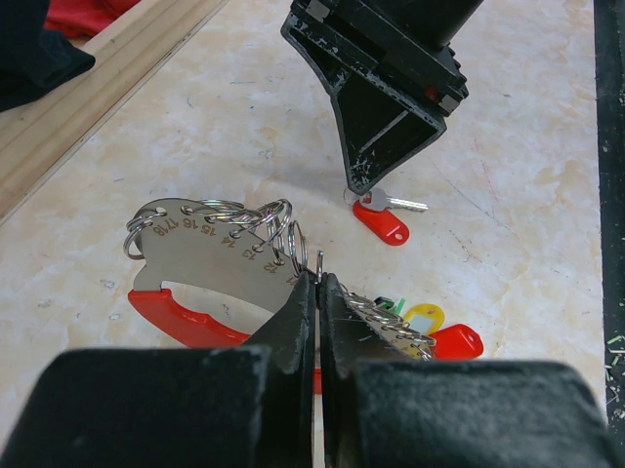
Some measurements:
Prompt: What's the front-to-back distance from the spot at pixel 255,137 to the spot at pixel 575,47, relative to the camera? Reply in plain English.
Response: It's 4.0 inches farther away.

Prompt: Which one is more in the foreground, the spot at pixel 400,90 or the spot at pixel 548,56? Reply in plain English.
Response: Should be the spot at pixel 400,90.

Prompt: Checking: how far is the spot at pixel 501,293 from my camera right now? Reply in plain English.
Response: About 10.0 inches.

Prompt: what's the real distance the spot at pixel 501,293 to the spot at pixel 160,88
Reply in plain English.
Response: 13.5 inches

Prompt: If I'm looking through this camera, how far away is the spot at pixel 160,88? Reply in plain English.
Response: It's about 14.2 inches away.

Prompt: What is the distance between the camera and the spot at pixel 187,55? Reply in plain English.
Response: Approximately 15.4 inches.

